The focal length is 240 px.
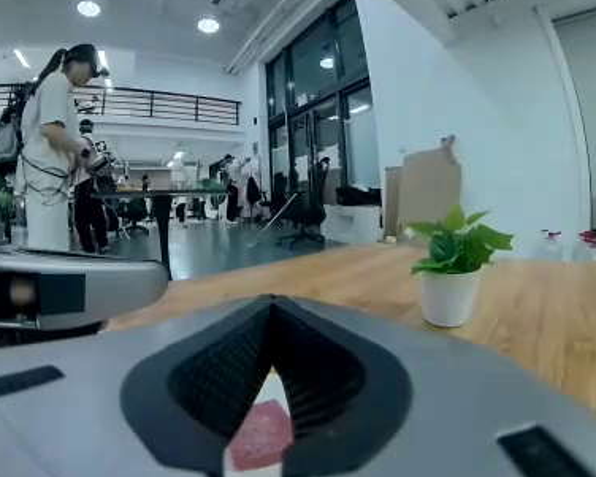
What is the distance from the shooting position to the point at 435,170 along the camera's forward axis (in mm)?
2499

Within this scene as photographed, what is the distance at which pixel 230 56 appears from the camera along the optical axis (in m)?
5.017

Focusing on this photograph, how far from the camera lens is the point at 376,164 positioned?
3.512 meters

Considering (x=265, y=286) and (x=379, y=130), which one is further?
(x=379, y=130)

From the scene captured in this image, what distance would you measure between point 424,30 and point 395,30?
42.7 centimetres

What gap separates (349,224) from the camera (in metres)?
3.354

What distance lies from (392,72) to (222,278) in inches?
131.09

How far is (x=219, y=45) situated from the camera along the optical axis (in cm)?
466.6

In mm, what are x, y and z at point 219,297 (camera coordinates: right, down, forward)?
(-175, 138, 534)

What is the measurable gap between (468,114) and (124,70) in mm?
6717

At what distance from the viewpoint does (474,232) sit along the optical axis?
322mm

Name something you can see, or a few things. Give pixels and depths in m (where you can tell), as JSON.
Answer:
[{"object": "meat", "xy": [262, 435]}, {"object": "plant", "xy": [452, 270], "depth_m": 0.359}]

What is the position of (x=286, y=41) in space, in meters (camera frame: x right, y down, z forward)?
(-0.182, -4.437, 4.310)

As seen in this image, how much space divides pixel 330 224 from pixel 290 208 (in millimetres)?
692

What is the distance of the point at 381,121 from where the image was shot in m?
2.958

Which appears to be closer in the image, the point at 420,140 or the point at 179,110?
the point at 420,140

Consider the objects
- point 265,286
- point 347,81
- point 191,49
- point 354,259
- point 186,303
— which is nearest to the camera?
point 186,303

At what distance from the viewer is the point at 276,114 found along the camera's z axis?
17.009 feet
